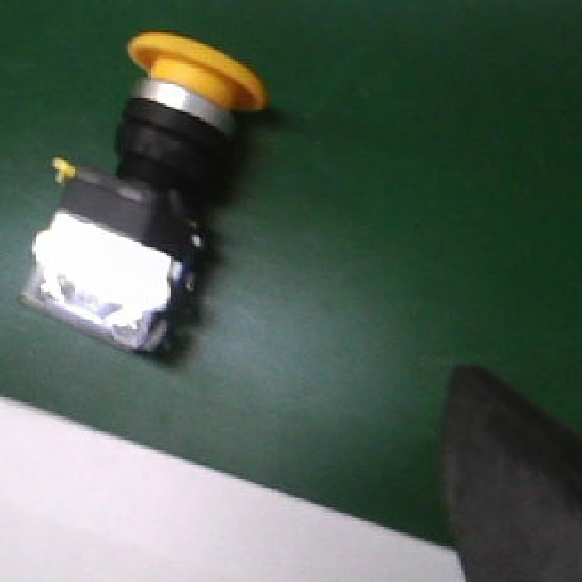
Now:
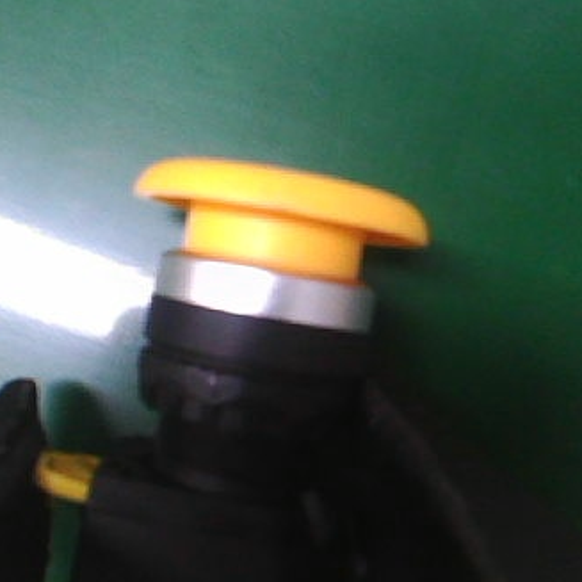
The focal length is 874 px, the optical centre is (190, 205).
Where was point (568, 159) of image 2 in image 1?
[512, 100]
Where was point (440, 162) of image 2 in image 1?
[438, 108]
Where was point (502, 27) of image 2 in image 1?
[469, 32]
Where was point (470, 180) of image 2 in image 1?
[456, 116]
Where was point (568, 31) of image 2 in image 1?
[508, 31]
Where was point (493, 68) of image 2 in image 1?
[466, 54]
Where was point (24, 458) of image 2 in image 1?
on the gripper
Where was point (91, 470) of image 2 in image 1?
on the gripper
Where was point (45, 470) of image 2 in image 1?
on the gripper
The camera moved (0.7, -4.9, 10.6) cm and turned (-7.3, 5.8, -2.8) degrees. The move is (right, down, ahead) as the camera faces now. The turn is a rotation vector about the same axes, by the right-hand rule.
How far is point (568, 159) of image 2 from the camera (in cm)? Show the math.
Match in image 1: (512, 100)
Lens distortion: small
Corrected for the turn = (512, 100) rotated by (7.3, -5.8, 2.8) degrees = (428, 4)
Parallax in y = 4 - 159 = -155 px
Pixels from centre = 4 - 205 = -201 px
Depth = (focal length * move down - pixels from centre * move ahead) / parallax = (874 * (-4.9) - (-201) * 10.6) / (-155) = (-4282.6 - (-2130.6)) / (-155) = -2152 / (-155) = 13.9 cm
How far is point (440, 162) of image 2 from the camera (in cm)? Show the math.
Match in image 1: (438, 108)
Lens distortion: small
Corrected for the turn = (438, 108) rotated by (7.3, -5.8, 2.8) degrees = (356, 7)
Parallax in y = 7 - 162 = -155 px
Pixels from centre = 7 - 205 = -198 px
Depth = (focal length * move down - pixels from centre * move ahead) / parallax = (874 * (-4.9) - (-198) * 10.6) / (-155) = (-4282.6 - (-2098.8)) / (-155) = -2183.8 / (-155) = 14.1 cm
